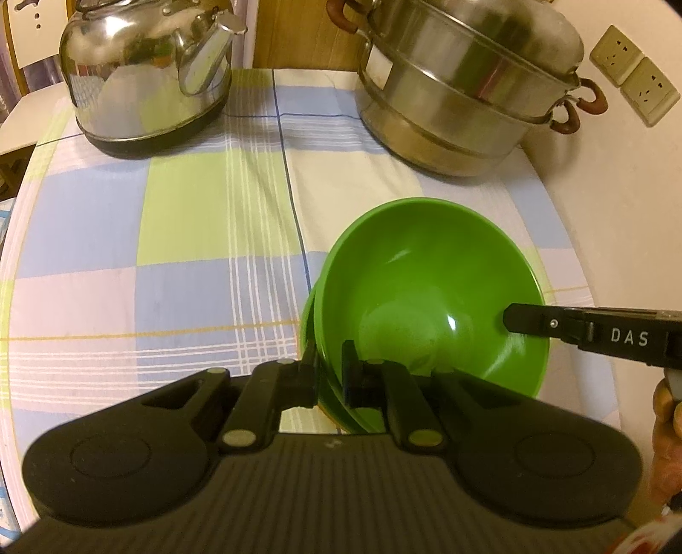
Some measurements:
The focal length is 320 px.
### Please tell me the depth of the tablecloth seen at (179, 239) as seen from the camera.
30.4 cm

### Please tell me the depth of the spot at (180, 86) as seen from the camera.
26.7 cm

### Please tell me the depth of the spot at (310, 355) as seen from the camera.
13.1 cm

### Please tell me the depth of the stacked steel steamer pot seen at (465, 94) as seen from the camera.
27.2 cm

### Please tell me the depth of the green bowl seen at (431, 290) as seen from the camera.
22.2 cm

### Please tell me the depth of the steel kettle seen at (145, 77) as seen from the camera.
23.8 cm

